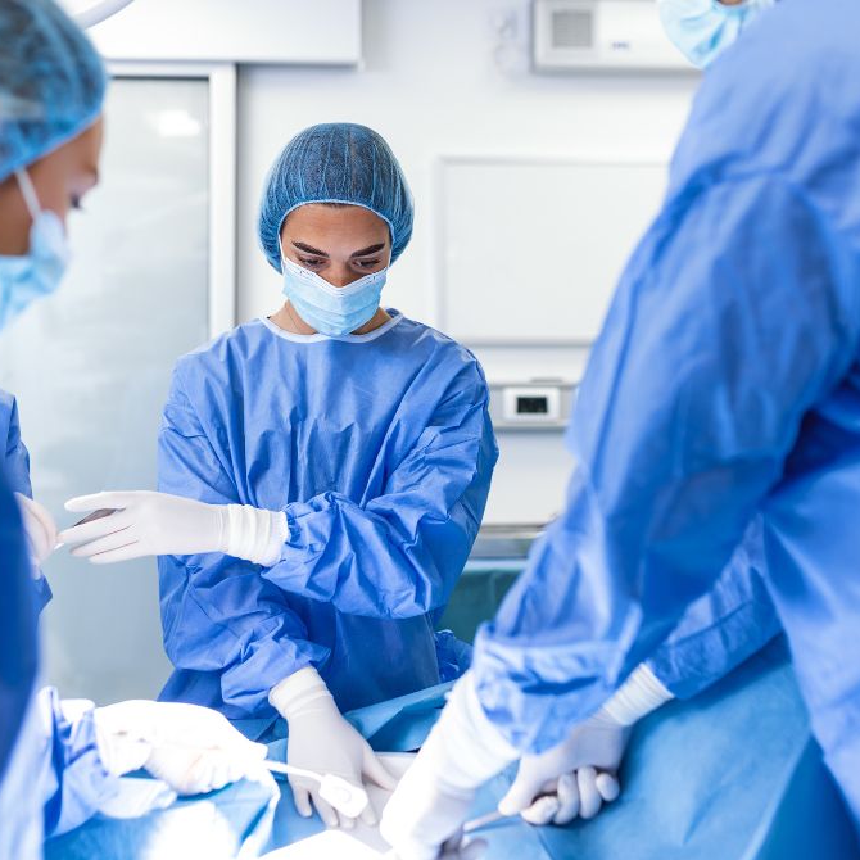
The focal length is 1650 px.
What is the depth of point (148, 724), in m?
1.773
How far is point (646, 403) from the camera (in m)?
1.330
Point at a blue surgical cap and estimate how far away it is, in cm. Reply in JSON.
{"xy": [335, 182], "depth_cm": 224.8}
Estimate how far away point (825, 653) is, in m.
1.368
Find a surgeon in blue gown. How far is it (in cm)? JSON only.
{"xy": [313, 478], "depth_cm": 223.7}
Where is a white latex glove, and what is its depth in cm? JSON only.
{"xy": [172, 529], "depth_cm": 203.9}
